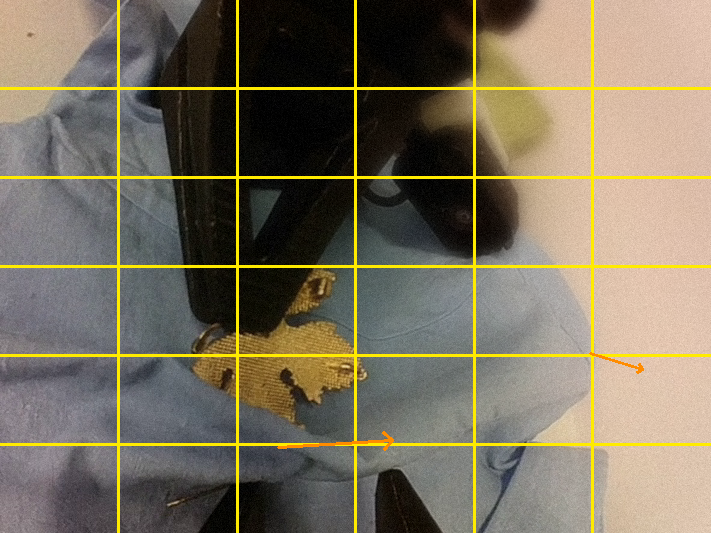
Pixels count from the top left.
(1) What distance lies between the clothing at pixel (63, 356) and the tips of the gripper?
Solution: Approximately 7 cm.
